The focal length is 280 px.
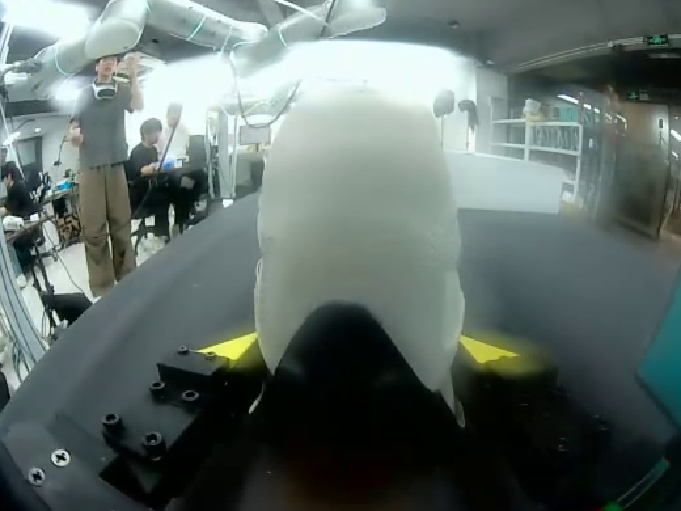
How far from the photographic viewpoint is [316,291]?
0.241 feet

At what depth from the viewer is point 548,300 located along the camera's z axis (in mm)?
173

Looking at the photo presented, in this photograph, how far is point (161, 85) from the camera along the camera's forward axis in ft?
10.451

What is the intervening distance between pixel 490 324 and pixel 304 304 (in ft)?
0.460

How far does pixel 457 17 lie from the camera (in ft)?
9.545

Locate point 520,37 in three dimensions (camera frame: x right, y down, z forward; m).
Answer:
(2.704, -3.333, 2.541)

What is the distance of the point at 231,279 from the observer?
0.723ft

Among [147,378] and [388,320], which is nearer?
[388,320]

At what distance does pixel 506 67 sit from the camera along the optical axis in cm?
332.7

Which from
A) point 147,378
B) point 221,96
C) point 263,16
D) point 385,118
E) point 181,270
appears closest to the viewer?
point 385,118

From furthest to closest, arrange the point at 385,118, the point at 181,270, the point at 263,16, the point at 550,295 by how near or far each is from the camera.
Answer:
1. the point at 263,16
2. the point at 181,270
3. the point at 550,295
4. the point at 385,118

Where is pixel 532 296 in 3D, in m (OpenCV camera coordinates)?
(0.153, 0.036, 0.181)

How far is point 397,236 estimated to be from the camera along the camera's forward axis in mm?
70

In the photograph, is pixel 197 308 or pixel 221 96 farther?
pixel 221 96

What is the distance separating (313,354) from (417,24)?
525.3 cm

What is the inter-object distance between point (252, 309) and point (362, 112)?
15.2cm

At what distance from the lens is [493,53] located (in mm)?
3348

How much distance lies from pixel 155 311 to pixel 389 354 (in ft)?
0.605

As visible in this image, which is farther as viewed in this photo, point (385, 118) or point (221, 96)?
point (221, 96)

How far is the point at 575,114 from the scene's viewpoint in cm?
204.0

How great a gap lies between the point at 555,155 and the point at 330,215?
4034 millimetres

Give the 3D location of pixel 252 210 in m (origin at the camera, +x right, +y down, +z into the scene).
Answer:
(-0.152, -0.075, 0.452)

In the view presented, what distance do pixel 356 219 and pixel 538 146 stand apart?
13.916 feet
